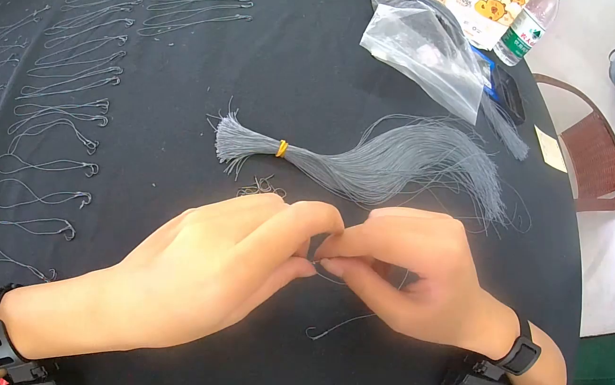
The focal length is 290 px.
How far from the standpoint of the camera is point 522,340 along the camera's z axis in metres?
0.156

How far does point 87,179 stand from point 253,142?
138 mm

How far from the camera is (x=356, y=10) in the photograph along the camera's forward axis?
0.348m

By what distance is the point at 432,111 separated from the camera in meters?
0.307

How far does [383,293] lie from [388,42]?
257mm

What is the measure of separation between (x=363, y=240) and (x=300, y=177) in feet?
0.334

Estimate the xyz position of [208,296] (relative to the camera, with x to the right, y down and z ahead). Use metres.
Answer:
(-0.037, 0.039, 0.100)

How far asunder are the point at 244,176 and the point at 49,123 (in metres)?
0.197

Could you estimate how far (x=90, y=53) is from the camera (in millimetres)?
221

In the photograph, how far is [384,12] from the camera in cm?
27.7

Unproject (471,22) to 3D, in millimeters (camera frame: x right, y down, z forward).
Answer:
(293, -294, 381)

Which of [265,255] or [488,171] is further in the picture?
[488,171]

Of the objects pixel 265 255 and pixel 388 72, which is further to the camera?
pixel 388 72

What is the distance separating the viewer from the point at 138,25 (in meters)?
0.248

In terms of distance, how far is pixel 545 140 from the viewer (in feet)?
1.224

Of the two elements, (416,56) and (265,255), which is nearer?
(265,255)

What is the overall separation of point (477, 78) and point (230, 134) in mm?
308

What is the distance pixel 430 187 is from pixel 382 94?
110 mm

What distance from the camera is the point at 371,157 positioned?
0.841 feet

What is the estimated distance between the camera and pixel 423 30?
0.288 metres

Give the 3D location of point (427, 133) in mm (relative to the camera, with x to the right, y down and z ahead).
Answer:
(129, -63, 288)
